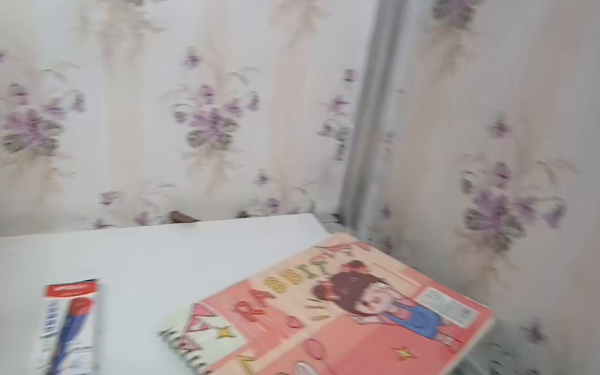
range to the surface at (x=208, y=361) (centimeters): 34.8
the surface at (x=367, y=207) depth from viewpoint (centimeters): 66.6
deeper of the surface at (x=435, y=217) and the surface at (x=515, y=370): surface at (x=435, y=217)
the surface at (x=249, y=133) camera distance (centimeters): 59.0
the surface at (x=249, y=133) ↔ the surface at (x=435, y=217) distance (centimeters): 25.5
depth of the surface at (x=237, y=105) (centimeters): 56.9
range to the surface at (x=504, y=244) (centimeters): 47.8
